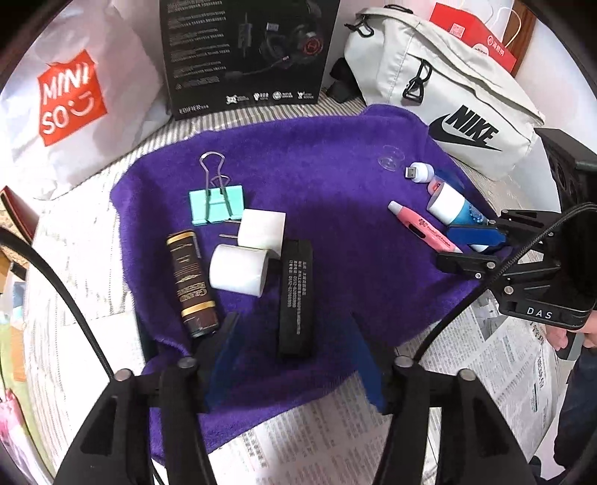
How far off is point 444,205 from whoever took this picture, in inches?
About 6.8 inches
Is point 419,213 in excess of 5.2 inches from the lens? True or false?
True
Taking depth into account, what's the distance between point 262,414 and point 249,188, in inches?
About 6.7 inches
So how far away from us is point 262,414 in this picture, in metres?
About 0.099 metres
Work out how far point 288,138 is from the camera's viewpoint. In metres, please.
About 0.201 metres
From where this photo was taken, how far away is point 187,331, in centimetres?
About 12.6 centimetres
